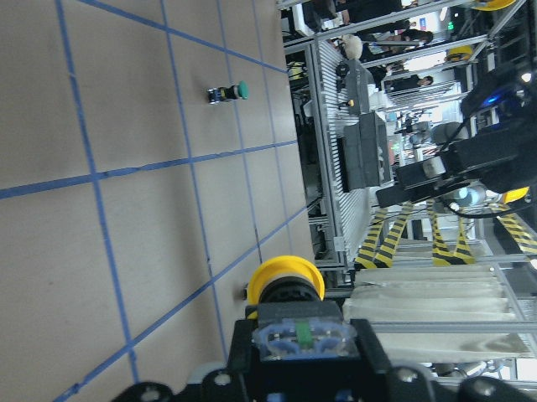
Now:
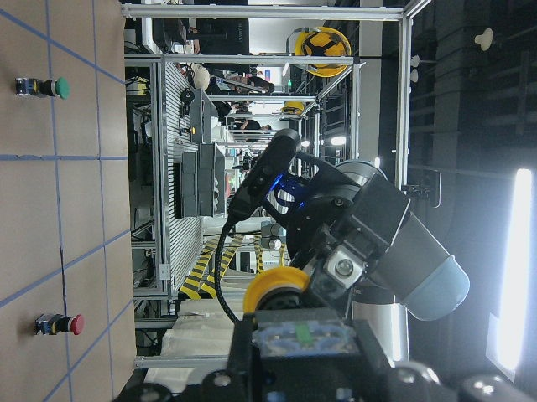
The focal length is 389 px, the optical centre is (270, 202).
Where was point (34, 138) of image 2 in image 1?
[226, 137]
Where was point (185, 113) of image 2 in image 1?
[341, 87]
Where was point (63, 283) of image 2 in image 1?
[260, 257]
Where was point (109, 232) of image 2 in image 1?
[289, 210]
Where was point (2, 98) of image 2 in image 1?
[200, 109]
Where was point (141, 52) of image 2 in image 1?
[295, 38]
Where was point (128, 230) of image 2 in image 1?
[304, 207]
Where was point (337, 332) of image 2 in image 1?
moved
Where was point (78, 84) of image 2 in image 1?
[251, 83]
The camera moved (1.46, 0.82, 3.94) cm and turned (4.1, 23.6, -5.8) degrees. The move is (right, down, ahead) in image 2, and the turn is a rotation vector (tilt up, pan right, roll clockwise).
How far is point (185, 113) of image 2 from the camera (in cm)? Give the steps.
In image 1: (341, 87)
Lens distortion: small
Without the rotation = (341, 87) rotated by (-4.1, -23.6, 5.8) degrees = (189, 116)
Shift in x = 189 − 185 = 4 px, too small to triangulate
Depth ≈ 226.1 cm
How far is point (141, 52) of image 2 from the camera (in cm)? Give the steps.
In image 1: (295, 38)
Lens distortion: small
Without the rotation = (295, 38) rotated by (-4.1, -23.6, 5.8) degrees = (147, 58)
Shift in x = 147 − 141 = 6 px, too small to triangulate
Depth ≈ 176.5 cm
